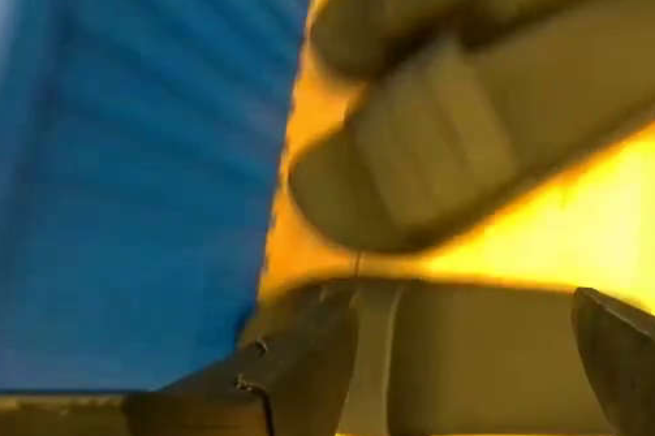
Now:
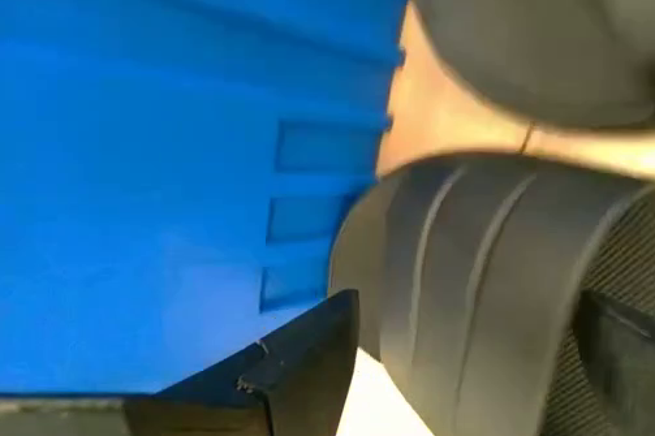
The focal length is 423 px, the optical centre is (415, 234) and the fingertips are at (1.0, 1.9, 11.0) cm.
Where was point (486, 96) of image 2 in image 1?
[330, 241]
